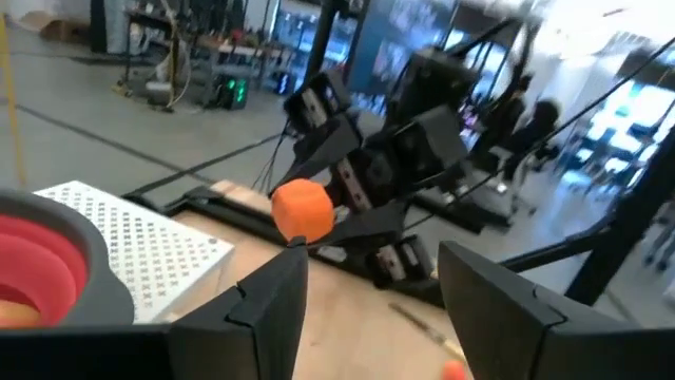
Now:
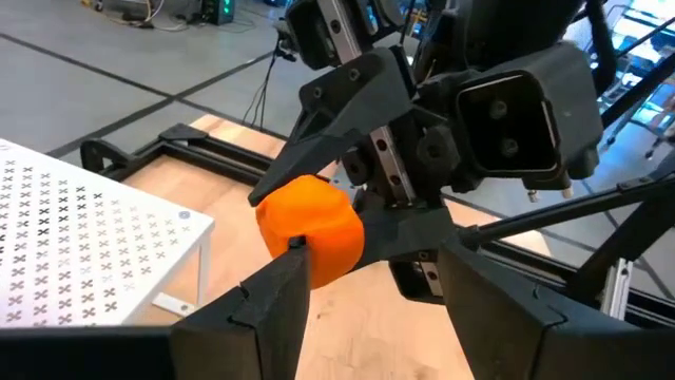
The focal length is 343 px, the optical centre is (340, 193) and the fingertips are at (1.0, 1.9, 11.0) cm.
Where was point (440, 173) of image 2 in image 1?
[383, 186]
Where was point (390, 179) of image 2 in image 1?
[354, 197]
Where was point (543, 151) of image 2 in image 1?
[437, 165]
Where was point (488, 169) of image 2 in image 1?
[414, 182]
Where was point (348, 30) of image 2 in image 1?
[320, 109]
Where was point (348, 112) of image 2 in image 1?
[322, 149]
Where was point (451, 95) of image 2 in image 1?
[386, 140]
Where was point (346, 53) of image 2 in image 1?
[319, 122]
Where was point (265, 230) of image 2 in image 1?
[277, 210]
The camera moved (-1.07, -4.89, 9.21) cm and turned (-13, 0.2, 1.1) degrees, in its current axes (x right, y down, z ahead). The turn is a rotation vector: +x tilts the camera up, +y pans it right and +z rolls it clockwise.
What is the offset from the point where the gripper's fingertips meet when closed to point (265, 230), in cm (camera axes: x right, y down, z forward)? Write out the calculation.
Match in image 1: (277, 210)
Lens distortion: small
With the camera's turn undone = (277, 210) rotated by (13, -0.2, -1.1) degrees = (274, 133)
Disparity in y = 133 - 230 = -97 px
Pixels from centre = 133 - 193 = -60 px
Depth = (focal length * move down - pixels from centre * move ahead) / disparity = (343 * (-4.89) - (-60) * 9.21) / (-97) = (-1677.27 - (-552.6)) / (-97) = -1124.67 / (-97) = 11.6 cm
Right of the camera = (x - centre x) * depth / focal length = (265 - 340) * 11.6 / 343 = -2.5 cm
Down from the camera = (y - centre y) * depth / focal length = (230 - 193) * 11.6 / 343 = 1.3 cm
From the fingertips = (right, down, depth) - fingertips = (-2.5, 1.3, 11.6) - (1.0, 1.9, 11.0) = (-3.5, -0.6, 0.6) cm
Would the fingertips close on that exact spot? maybe
